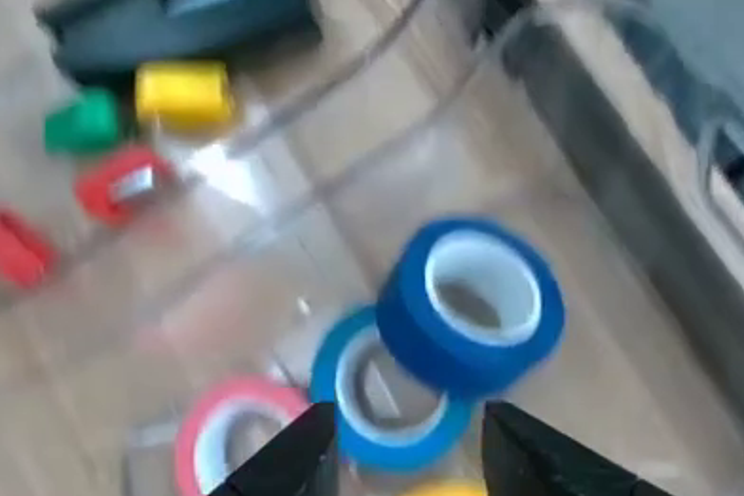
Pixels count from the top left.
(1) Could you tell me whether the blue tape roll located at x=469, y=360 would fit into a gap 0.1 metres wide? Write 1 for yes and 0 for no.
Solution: 1
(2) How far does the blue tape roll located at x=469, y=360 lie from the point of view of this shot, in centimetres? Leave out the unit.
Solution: 19.5
